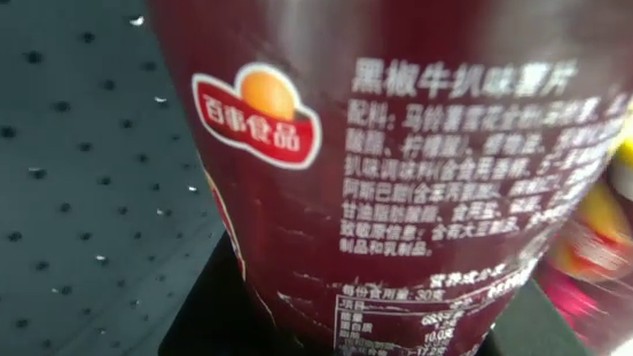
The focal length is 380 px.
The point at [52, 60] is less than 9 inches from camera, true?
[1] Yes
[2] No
1
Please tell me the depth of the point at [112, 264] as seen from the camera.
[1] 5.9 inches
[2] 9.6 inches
2
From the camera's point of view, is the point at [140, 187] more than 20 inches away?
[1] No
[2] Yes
1
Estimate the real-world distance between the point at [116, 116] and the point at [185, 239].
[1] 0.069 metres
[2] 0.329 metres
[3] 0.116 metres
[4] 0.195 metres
3
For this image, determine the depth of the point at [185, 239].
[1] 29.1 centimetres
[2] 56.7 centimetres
1
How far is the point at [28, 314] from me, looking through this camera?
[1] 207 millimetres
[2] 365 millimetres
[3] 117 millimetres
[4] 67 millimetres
1
